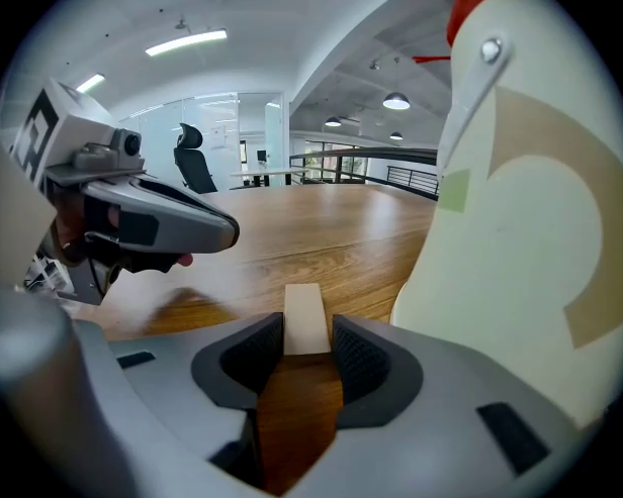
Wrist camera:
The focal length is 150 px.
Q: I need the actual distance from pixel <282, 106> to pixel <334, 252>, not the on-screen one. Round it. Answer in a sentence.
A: My estimate is 388 cm.
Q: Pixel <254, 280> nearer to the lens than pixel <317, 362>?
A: nope
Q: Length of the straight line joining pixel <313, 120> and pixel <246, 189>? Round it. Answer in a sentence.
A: That's roughly 655 cm.
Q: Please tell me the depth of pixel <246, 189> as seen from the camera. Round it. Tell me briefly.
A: Looks like 60 cm.
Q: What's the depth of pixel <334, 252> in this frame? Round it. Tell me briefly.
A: Roughly 21 cm from the viewpoint.
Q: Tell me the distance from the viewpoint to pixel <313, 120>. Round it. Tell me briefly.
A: Roughly 496 cm from the viewpoint.
